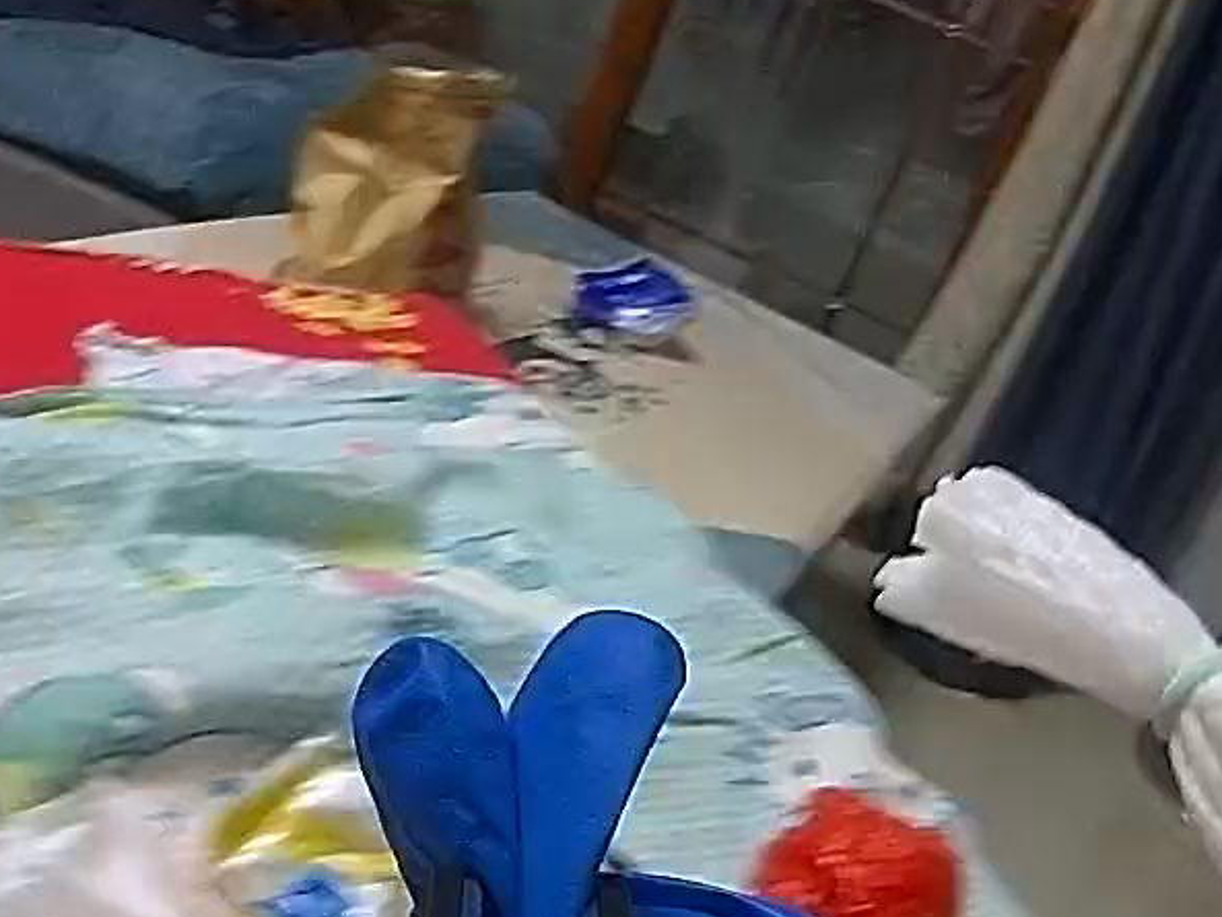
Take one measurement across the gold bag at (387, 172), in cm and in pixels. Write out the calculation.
Actual size ≈ 16.0 cm
Endpoints: (297, 155), (473, 189)
Size in the image = √((473 - 297)² + (189 - 155)²) = 179 px
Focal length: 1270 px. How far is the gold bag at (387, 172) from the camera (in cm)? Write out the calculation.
Depth = focal length × actual size / size in the image = 1270 × 16.0 / 179 = 113.5 cm
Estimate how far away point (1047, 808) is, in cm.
170.1
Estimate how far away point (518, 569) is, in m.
0.482
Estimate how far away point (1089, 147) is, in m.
1.848
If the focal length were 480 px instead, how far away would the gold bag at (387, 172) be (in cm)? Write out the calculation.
Depth = focal length × actual size / size in the image = 480 × 16.0 / 179 = 42.9 cm
